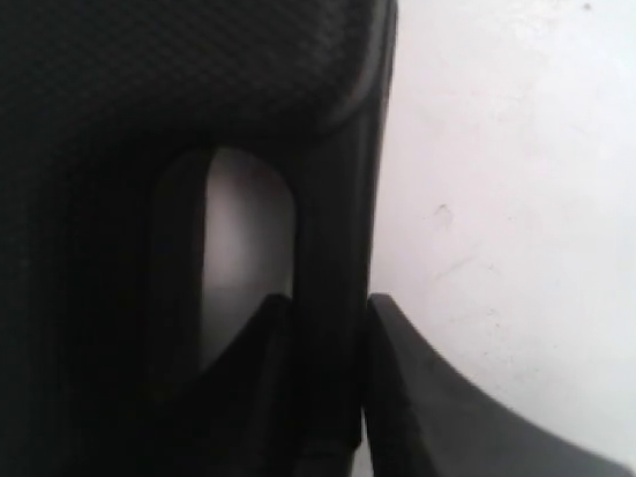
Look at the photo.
what depth is the black carrying case seen at (161, 51) at
Write numbers in words. Answer: three inches
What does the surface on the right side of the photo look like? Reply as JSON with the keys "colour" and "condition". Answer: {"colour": "white", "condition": "scuffed and marked"}
How far is the handle seen at (338, 188) from where the picture was taken? Write numbers in words. Answer: three inches
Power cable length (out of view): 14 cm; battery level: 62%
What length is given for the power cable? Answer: 14 cm
What's the 3D distance the spot at pixel (472, 77) to the handle seen at (338, 188)? Write numbers in words. Answer: two inches
Estimate the camera's range to the spot at pixel (337, 38). Write numbers in words. Answer: three inches
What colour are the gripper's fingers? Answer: Black or very dark
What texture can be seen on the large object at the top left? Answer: It has a fine, repeating textured pattern across its surface.
